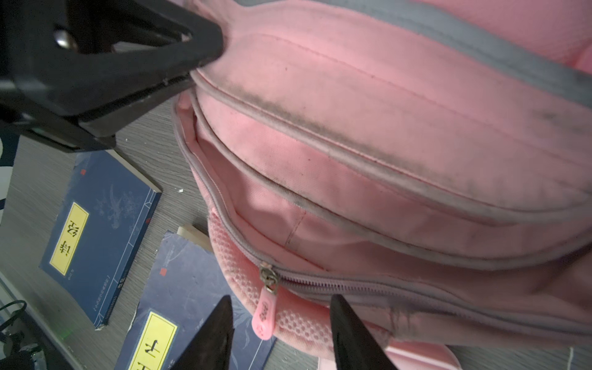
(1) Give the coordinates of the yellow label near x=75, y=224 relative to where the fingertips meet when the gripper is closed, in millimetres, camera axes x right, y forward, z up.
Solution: (-277, 180, 3)
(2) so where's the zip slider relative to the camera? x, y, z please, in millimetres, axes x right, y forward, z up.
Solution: (-11, 113, -66)
